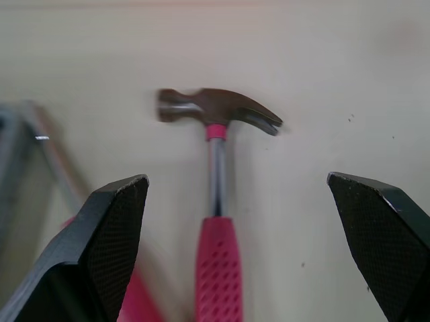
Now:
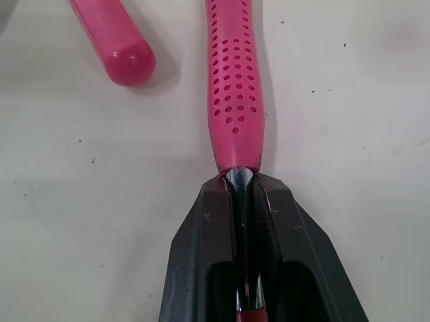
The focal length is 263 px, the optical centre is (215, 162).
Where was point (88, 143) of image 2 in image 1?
out of view
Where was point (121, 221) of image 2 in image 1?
out of view
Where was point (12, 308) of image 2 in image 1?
out of view
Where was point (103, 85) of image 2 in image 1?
out of view
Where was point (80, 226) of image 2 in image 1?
out of view
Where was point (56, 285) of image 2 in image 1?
out of view
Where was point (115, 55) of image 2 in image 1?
out of view
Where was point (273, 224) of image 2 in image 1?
on the gripper
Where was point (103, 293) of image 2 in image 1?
out of view
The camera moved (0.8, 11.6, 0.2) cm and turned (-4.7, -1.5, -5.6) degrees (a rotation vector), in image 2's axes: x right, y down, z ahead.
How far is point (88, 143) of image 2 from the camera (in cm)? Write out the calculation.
Same point in image 1: out of view, so can't triangulate
Depth: about 10.1 cm
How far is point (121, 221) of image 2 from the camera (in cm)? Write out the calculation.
Same point in image 1: out of view, so can't triangulate
Depth: about 9.2 cm
